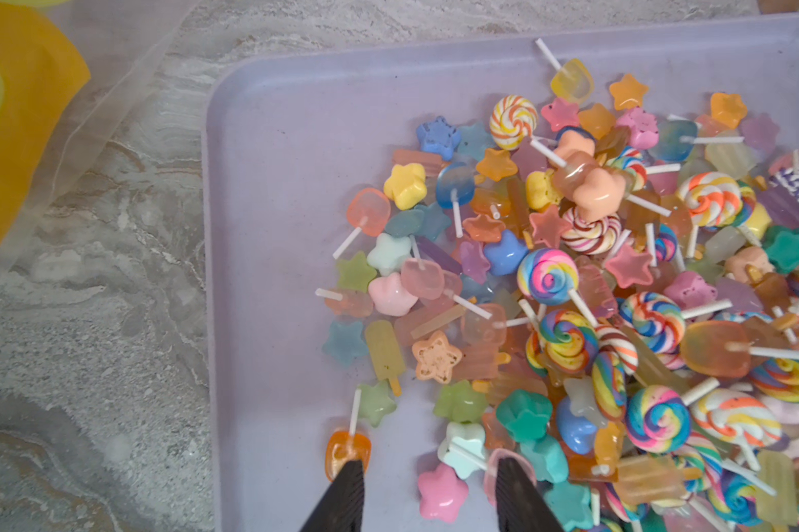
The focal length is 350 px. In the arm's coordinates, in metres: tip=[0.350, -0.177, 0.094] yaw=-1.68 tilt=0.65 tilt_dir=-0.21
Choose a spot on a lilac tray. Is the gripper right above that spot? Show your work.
Lilac tray: at (310, 120)
Where the gripper would land: (420, 418)
Offset right in the picture ≈ -0.062 m
Offset up in the picture ≈ 0.148 m
Picture right, in the arm's axes = (cos(yaw), sin(yaw)) = (cos(-1.68), sin(-1.68)) = (-0.109, -0.994)
Picture up, in the arm's axes = (-sin(yaw), cos(yaw)) = (0.994, -0.109)
Move = offset right × picture right + offset up × picture up = -0.062 × (-0.109, -0.994) + 0.148 × (0.994, -0.109) = (0.154, 0.045) m
New position = tip + move = (0.350, -0.177) + (0.154, 0.045) = (0.504, -0.132) m
Length of the move = √(0.154² + 0.045²) = 0.160 m
Lined up (within 0.02 m)? 0.160 ≥ 0.02, so no
